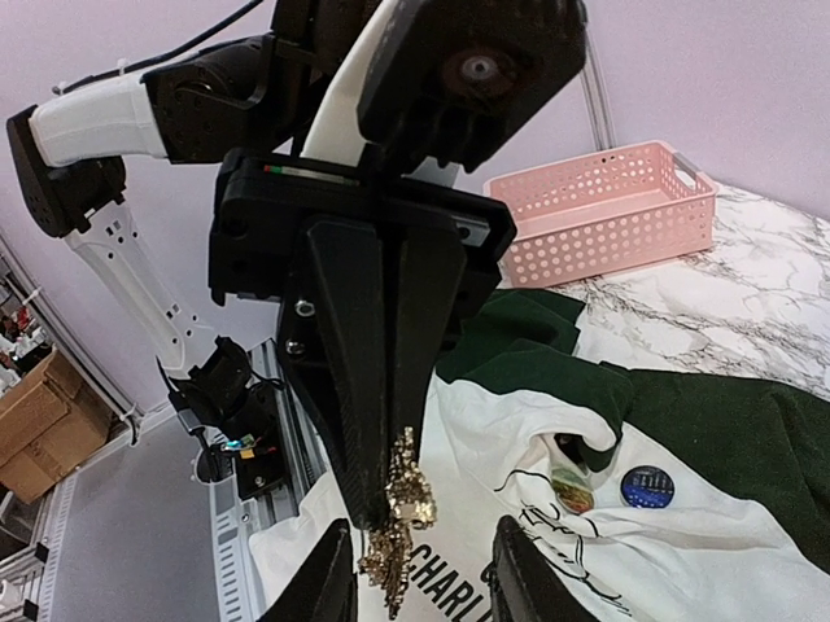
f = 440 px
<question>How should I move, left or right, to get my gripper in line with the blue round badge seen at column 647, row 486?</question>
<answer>Right, that's it.</answer>
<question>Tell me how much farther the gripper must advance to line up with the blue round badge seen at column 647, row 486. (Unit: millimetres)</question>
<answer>142 millimetres forward.</answer>
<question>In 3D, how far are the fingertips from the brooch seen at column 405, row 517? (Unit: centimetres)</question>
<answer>Looks like 1.7 centimetres.</answer>
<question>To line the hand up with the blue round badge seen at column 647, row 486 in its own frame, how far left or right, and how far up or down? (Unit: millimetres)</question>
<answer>It's 176 millimetres right and 157 millimetres down in the gripper's frame.</answer>
